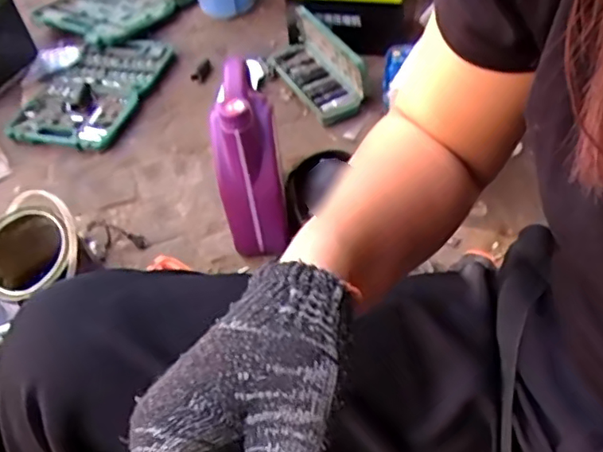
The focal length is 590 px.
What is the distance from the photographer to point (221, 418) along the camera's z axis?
209mm

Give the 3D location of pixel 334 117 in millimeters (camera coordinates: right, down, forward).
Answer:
(68, -222, 1213)

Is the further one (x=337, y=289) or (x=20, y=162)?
(x=20, y=162)

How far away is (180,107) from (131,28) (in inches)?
9.49

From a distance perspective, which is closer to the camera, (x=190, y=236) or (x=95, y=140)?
(x=190, y=236)

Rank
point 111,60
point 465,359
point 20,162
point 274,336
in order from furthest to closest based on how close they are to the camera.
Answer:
1. point 111,60
2. point 20,162
3. point 465,359
4. point 274,336

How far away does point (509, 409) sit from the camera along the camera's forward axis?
0.411 m

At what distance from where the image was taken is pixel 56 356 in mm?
356

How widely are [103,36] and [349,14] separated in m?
0.546

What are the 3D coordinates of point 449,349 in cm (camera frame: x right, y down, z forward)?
(10.7, 8.9, 42.6)

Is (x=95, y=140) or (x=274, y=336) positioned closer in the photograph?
(x=274, y=336)

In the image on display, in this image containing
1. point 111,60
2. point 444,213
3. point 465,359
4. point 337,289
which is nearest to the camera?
point 337,289

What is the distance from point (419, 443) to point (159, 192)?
0.777m

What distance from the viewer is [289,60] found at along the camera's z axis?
135.6 cm

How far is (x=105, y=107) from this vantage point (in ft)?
3.862

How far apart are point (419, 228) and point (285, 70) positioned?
3.449 ft

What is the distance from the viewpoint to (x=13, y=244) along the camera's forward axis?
86.5 centimetres

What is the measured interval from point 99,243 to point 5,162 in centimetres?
27.9

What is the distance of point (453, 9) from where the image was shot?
0.999 feet

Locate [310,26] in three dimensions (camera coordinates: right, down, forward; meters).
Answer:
(0.021, -0.456, 1.357)

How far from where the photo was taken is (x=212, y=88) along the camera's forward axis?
131.1 cm

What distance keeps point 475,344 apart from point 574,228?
181 mm

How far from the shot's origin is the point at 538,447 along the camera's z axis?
1.271 ft
